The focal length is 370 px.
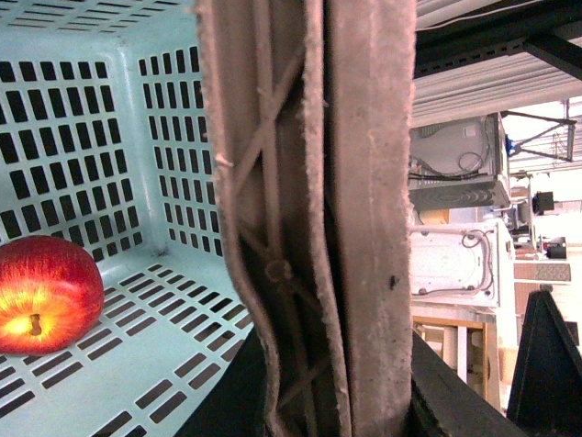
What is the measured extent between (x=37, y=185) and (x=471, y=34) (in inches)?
29.63

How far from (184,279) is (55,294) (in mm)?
123

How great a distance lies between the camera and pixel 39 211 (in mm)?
287

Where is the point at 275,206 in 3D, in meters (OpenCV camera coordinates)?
(-0.003, -0.003, 0.076)

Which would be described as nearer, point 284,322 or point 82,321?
point 284,322

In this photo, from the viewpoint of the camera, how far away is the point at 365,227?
0.073 meters

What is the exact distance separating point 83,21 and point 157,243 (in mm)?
198

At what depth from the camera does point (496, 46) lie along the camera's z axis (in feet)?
2.203

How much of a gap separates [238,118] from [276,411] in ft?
0.197

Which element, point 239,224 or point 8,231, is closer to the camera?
point 239,224

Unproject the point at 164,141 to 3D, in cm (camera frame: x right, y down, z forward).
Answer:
(-11.3, -6.8, 32.6)

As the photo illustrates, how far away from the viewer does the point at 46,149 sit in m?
0.280

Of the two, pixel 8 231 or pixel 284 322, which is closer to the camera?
pixel 284 322

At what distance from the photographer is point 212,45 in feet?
0.228

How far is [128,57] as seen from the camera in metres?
0.303

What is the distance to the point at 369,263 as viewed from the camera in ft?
0.241

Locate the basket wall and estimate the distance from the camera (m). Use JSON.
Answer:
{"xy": [107, 118], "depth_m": 0.310}

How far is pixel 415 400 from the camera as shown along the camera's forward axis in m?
0.070
